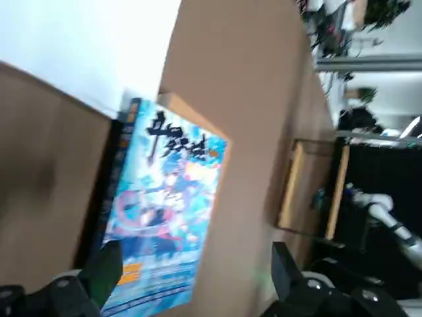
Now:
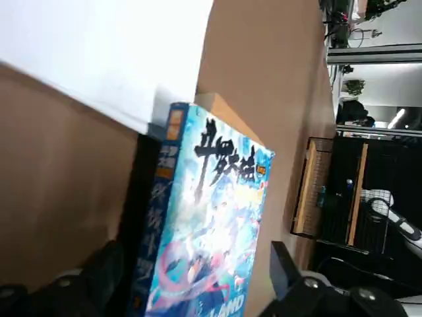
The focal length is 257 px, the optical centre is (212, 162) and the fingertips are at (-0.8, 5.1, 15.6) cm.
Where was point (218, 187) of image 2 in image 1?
[169, 160]
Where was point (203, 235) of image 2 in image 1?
[155, 192]
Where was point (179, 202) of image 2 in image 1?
[133, 164]
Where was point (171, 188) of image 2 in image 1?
[126, 154]
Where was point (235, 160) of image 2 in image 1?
[184, 142]
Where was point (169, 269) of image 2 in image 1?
[125, 209]
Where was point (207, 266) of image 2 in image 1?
[159, 217]
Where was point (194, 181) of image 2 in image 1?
[145, 152]
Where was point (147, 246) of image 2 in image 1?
[110, 192]
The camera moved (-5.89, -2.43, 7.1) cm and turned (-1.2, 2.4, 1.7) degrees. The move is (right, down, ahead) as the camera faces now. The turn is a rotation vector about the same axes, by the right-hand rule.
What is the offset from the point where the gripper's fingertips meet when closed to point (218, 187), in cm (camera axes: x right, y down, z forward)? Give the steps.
Match in image 1: (169, 160)
Lens distortion: small
With the camera's turn undone = (169, 160) rotated by (1.2, -2.4, -1.7) degrees = (158, 156)
Disparity in x = 158 − 218 = -60 px
Pixels from centre = 158 − 212 = -54 px
Depth = (focal length × move right − pixels from centre × move ahead) ÷ disparity = (257 × (-5.89) − (-54) × 7.1) ÷ (-60) = (-1513.73 − (-383.4)) ÷ (-60) = -1130.33 ÷ (-60) = 18.8 cm
Right of the camera = (x − centre x) × depth ÷ focal length = (218 − 212) × 18.8 ÷ 257 = 0.4 cm
Down from the camera = (y − centre y) × depth ÷ focal length = (187 − 162) × 18.8 ÷ 257 = 1.8 cm
Offset = (right, down, depth) − fingertips = (0.4, 1.8, 18.8) − (-0.8, 5.1, 15.6) = (1.2, -3.3, 3.2) cm
If I closed now, would that point be between the fingertips? no
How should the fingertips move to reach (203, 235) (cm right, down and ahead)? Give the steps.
Match in image 1: (155, 192)
Lens distortion: small
With the camera's turn undone = (155, 192) rotated by (1.2, -2.4, -1.7) degrees = (145, 189)
Disparity in x = 145 − 203 = -58 px
Pixels from centre = 145 − 212 = -67 px
Depth = (focal length × move right − pixels from centre × move ahead) ÷ disparity = (257 × (-5.89) − (-67) × 7.1) ÷ (-58) = (-1513.73 − (-475.7)) ÷ (-58) = -1038.03 ÷ (-58) = 17.9 cm
Right of the camera = (x − centre x) × depth ÷ focal length = (203 − 212) × 17.9 ÷ 257 = -0.6 cm
Down from the camera = (y − centre y) × depth ÷ focal length = (235 − 162) × 17.9 ÷ 257 = 5.1 cm
Offset = (right, down, depth) − fingertips = (-0.6, 5.1, 17.9) − (-0.8, 5.1, 15.6) = (0.2, 0.0, 2.3) cm
If I closed now, would that point be between the fingertips? no
